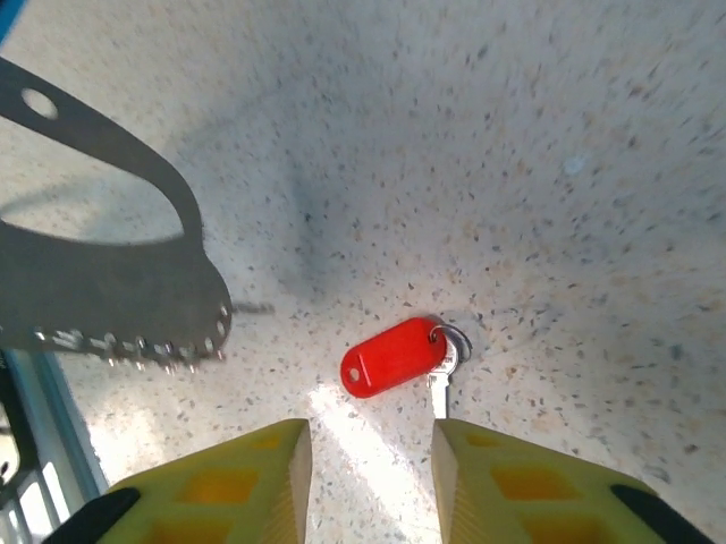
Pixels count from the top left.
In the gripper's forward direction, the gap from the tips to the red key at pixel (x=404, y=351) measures 8 cm.
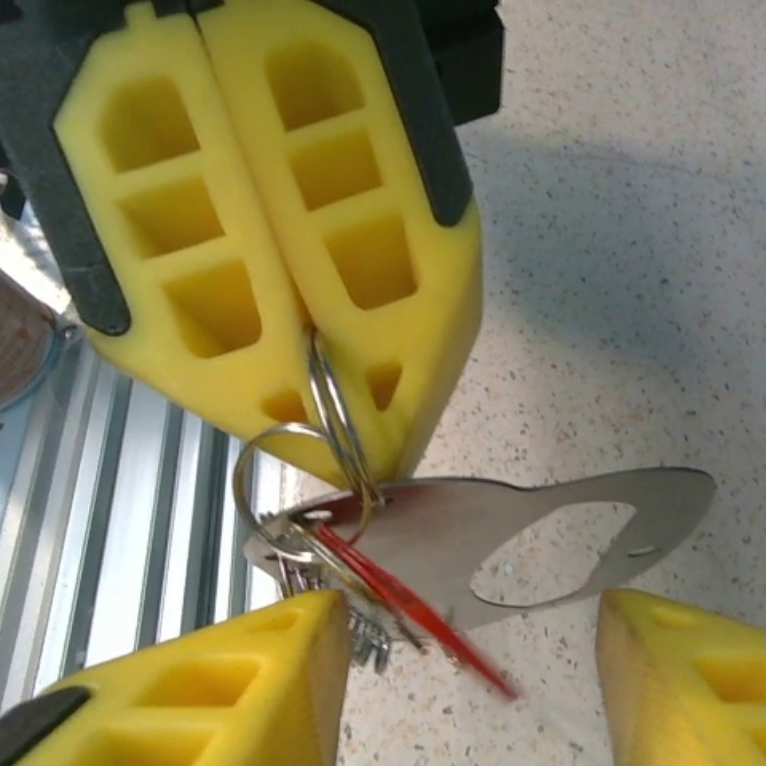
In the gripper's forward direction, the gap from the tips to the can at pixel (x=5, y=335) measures 20 cm.
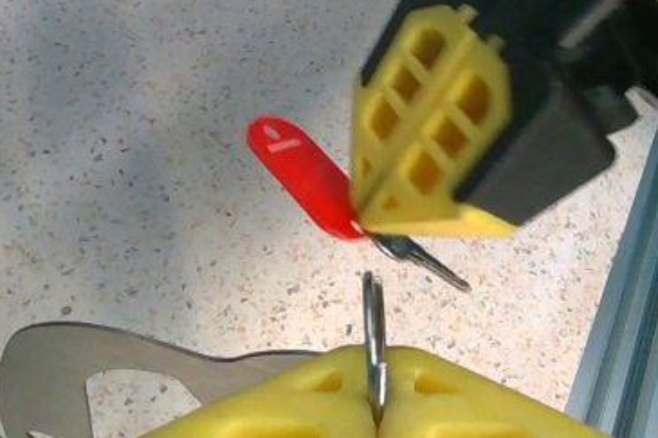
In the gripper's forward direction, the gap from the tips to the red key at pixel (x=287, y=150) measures 11 cm.
